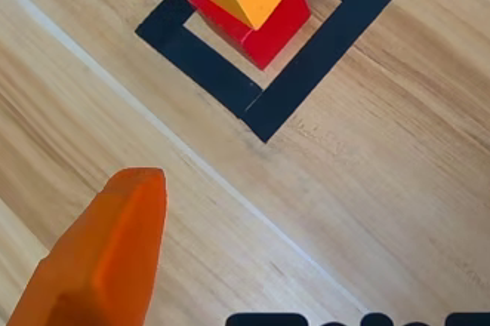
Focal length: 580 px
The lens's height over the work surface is twenty-eight centimetres.
